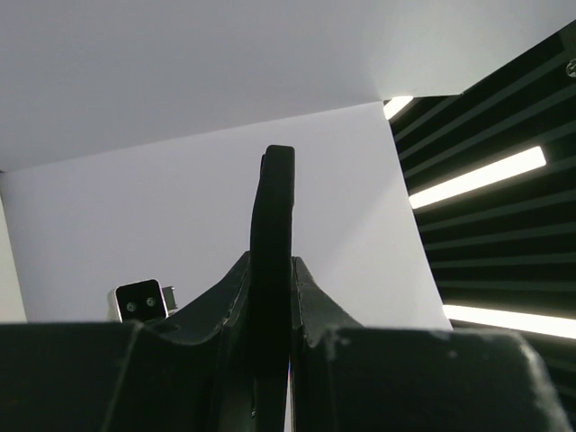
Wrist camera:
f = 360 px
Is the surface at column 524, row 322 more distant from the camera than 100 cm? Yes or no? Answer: Yes.
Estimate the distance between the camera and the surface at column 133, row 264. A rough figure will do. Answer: About 77 cm.
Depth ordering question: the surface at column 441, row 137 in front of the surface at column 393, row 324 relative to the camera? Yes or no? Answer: No.
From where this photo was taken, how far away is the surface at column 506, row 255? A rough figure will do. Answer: About 216 cm.
